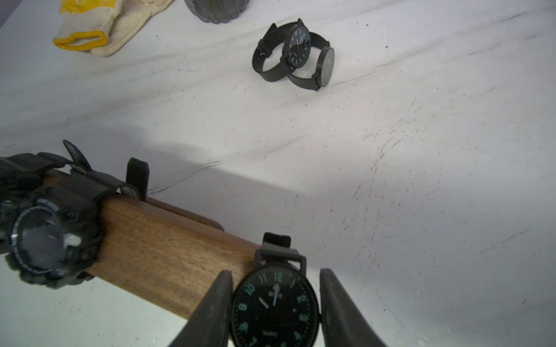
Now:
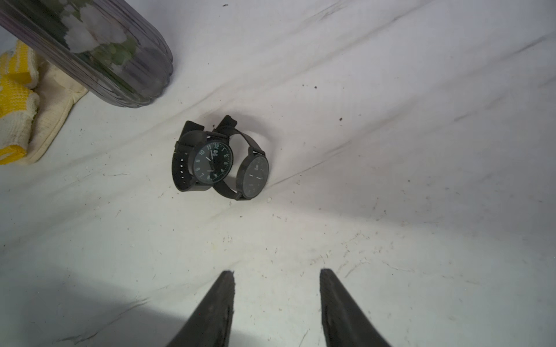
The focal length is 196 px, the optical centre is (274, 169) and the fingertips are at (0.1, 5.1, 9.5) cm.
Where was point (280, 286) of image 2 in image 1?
[339, 153]
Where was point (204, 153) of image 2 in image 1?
[297, 35]
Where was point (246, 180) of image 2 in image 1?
[324, 66]
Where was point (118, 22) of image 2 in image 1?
out of view
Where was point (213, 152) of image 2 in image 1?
[301, 38]
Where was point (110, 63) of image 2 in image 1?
out of view
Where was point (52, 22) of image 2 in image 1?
out of view
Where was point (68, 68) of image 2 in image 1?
out of view
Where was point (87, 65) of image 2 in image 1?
out of view
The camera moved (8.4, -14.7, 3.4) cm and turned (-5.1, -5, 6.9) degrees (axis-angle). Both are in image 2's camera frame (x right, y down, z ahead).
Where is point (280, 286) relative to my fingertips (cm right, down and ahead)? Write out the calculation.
Same point in image 1: (339, 153)
Lens distortion: small
With the camera's turn undone = (339, 153) rotated by (5.1, 5, -6.9) degrees = (356, 125)
Shift in y = 125 - 286 = -161 px
Pixels from centre = 125 - 169 = -44 px
Depth = (focal length × move down - pixels from centre × move ahead) / shift = (196 × (-14.7) - (-44) × 3.4) / (-161) = (-2881.2 - (-149.6)) / (-161) = -2731.6 / (-161) = 17.0 cm
Right of the camera ≈ 0.5 cm
Down from the camera ≈ 9.5 cm
Offset = (right, down, depth) - fingertips = (0.5, 9.5, 17.0) - (0.1, 5.1, 9.5) = (0.4, 4.4, 7.5) cm
Would the fingertips close on that exact spot? no
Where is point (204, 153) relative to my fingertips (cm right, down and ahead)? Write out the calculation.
Same point in image 1: (297, 35)
Lens distortion: small
With the camera's turn undone = (297, 35) rotated by (5.1, 5, -6.9) degrees = (298, 3)
Shift in y = 3 - 153 = -150 px
Pixels from centre = 3 - 169 = -166 px
Depth = (focal length × move down - pixels from centre × move ahead) / shift = (196 × (-14.7) - (-166) × 3.4) / (-150) = (-2881.2 - (-564.4)) / (-150) = -2316.8 / (-150) = 15.4 cm
Right of the camera = (x - centre x) × depth / focal length = (204 - 274) × 15.4 / 196 = -5.5 cm
Down from the camera = (y - centre y) × depth / focal length = (153 - 169) × 15.4 / 196 = -1.3 cm
Offset = (right, down, depth) - fingertips = (-5.5, -1.3, 15.4) - (0.1, 5.1, 9.5) = (-5.6, -6.4, 5.9) cm
Would the fingertips close on that exact spot? no
